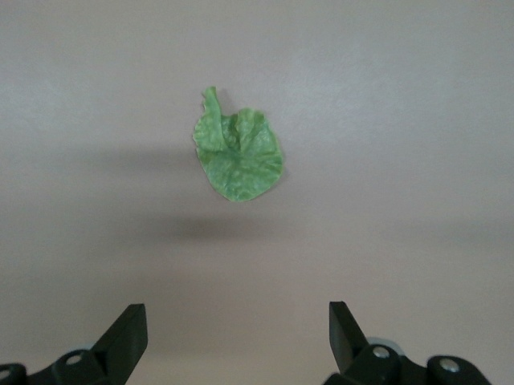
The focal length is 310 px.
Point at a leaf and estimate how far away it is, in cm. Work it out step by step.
Location: (238, 148)
Edge pixels: (207, 88), (260, 194)
Apparent size = sqrt((260 - 207)**2 + (194 - 88)**2) = 119 px
Physical size ~ 14.7 cm
Depth = focal length * physical size / apparent size = 310 * 14.7 / 119 = 38.3 cm
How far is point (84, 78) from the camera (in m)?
0.380
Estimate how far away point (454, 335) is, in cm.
44.0
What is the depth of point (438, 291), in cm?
42.7
